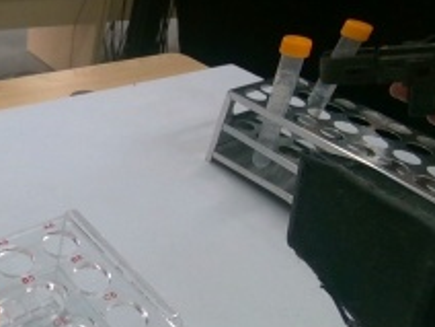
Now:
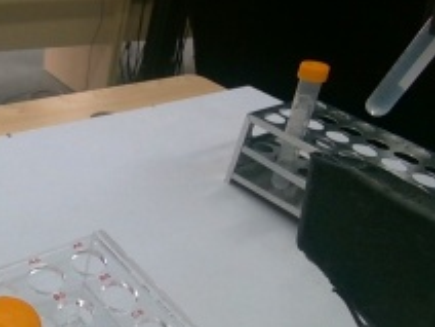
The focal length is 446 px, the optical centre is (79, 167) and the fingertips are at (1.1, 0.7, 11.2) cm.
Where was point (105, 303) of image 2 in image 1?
[77, 286]
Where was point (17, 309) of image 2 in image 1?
out of view
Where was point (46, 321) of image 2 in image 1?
[13, 306]
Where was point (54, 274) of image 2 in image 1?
[23, 256]
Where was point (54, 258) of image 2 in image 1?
[24, 240]
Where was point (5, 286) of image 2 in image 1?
out of view
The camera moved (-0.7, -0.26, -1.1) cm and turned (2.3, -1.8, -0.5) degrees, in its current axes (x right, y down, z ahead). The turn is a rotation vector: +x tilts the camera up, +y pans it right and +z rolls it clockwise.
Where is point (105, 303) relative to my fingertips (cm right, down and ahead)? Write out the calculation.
Same point in image 1: (77, 286)
Lens distortion: small
Corrected for the turn = (77, 286) rotated by (-2.3, 1.8, 0.5) degrees = (90, 305)
Disparity in x = 90 − 105 = -15 px
Pixels from centre = 90 − 79 = 11 px
Depth = (focal length × move right − pixels from centre × move ahead) ÷ disparity = (446 × (-0.7) − 11 × (-1.1)) ÷ (-15) = (-312.2 − (-12.1)) ÷ (-15) = -300.1 ÷ (-15) = 20.0 cm
Right of the camera = (x − centre x) × depth ÷ focal length = (105 − 79) × 20.0 ÷ 446 = 1.2 cm
Down from the camera = (y − centre y) × depth ÷ focal length = (303 − 167) × 20.0 ÷ 446 = 6.1 cm
Offset = (right, down, depth) − fingertips = (1.2, 6.1, 20.0) − (1.1, 0.7, 11.2) = (0.1, 5.4, 8.8) cm
Would the fingertips close on that exact spot? no
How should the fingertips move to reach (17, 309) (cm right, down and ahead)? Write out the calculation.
Same point in image 1: out of view, so can't triangulate
Estimated depth ≈ 12.4 cm
Right of the camera = (x − centre x) × depth ÷ focal length = (17 − 79) × 12.4 ÷ 446 = -1.7 cm
Down from the camera = (y − centre y) × depth ÷ focal length = (309 − 167) × 12.4 ÷ 446 = 3.9 cm
Offset = (right, down, depth) − fingertips = (-1.7, 3.9, 12.4) − (1.1, 0.7, 11.2) = (-2.8, 3.2, 1.2) cm
Would the fingertips close on that exact spot? no
